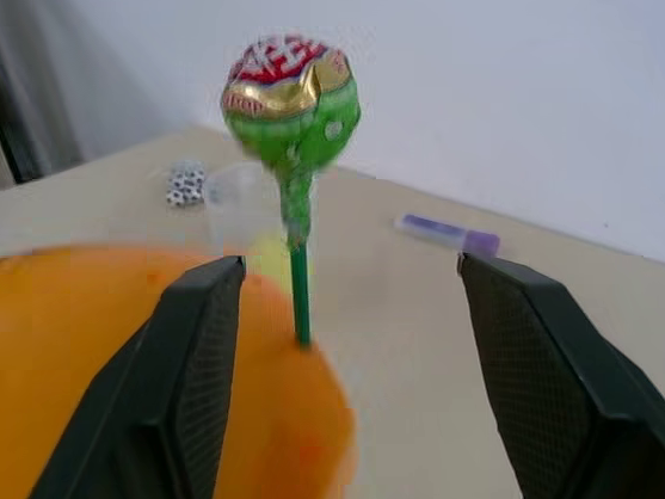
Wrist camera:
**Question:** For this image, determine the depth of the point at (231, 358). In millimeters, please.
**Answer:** 86mm

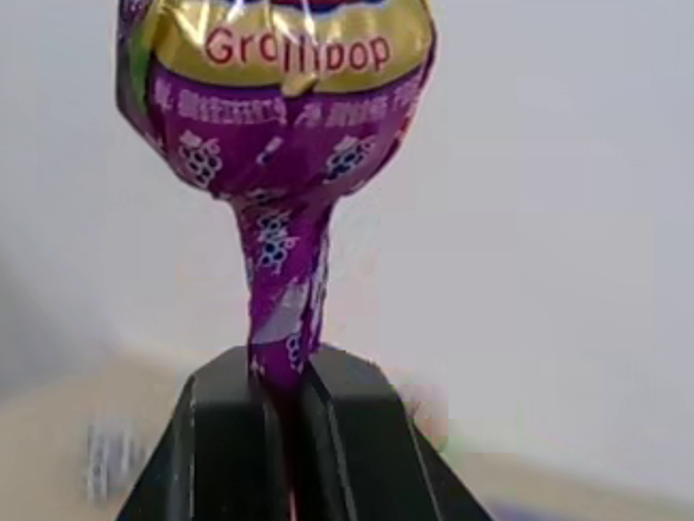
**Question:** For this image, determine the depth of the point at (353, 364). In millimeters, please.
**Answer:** 87mm

